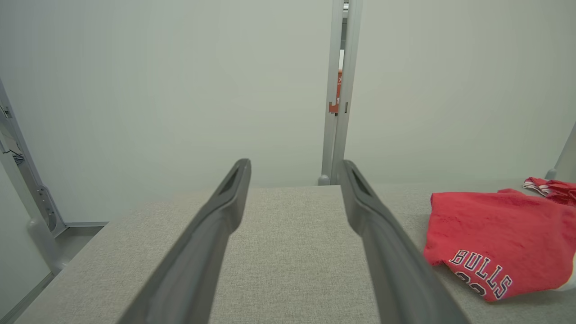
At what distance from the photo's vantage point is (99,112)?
64.3 cm

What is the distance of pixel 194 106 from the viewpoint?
2.174ft

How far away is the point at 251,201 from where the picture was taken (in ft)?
1.360

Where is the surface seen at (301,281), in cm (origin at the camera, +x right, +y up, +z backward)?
(1.6, -15.2, -26.1)

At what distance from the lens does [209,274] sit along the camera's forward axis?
6.4 cm

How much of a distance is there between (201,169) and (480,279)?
0.726m

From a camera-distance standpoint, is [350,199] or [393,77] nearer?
[350,199]

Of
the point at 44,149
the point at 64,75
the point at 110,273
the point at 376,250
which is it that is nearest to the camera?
the point at 376,250

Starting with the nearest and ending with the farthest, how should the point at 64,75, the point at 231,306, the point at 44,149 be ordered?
the point at 231,306
the point at 64,75
the point at 44,149

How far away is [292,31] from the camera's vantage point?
60.9 centimetres

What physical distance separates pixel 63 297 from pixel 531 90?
1298 mm

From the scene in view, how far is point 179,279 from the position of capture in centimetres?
5.5

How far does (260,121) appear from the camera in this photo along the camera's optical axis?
2.287 feet

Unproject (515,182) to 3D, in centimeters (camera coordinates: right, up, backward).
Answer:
(56.0, -6.8, -51.5)

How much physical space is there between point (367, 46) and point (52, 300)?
32.35 inches

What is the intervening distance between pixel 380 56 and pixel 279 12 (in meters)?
0.322

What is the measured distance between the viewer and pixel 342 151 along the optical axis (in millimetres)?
763

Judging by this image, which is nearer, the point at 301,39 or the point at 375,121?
the point at 301,39

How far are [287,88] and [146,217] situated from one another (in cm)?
49.0

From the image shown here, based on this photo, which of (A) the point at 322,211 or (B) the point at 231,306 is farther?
(A) the point at 322,211

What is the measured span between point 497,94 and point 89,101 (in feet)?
4.332

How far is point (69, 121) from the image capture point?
643 millimetres

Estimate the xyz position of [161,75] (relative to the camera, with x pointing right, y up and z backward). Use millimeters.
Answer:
(-364, 230, -622)
